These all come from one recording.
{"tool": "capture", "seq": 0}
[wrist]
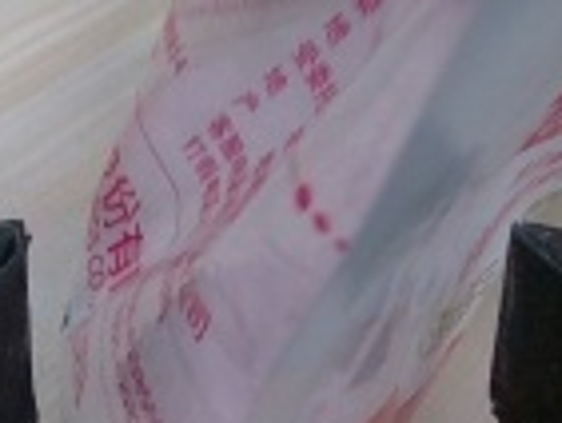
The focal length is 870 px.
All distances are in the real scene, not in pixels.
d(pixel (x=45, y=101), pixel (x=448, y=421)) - 11.8 cm
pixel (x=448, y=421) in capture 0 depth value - 18.2 cm
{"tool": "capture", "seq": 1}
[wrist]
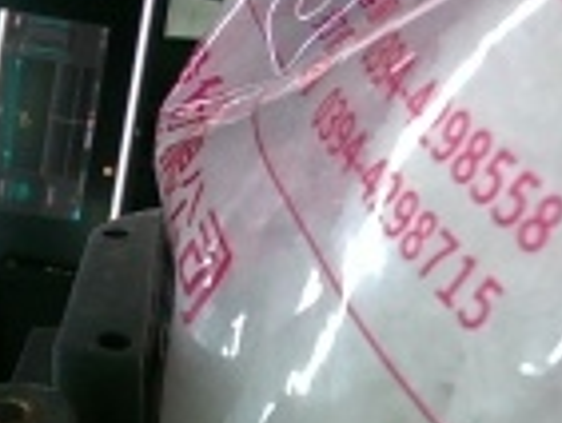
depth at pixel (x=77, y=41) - 149.6 cm
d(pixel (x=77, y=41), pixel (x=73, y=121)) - 13.5 cm
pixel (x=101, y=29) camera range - 149.7 cm
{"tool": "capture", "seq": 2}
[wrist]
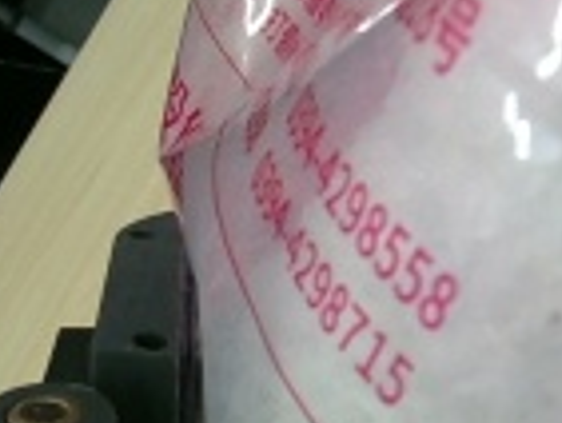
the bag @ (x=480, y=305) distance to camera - 5.7 cm
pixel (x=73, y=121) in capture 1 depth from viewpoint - 150.2 cm
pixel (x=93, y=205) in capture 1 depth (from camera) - 151.9 cm
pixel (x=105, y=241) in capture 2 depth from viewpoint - 34.8 cm
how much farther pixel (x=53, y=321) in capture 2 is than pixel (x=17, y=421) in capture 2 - 27.3 cm
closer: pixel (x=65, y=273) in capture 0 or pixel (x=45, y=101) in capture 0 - pixel (x=65, y=273) in capture 0
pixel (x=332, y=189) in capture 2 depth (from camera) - 7.0 cm
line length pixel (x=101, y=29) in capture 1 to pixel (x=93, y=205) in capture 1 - 30.1 cm
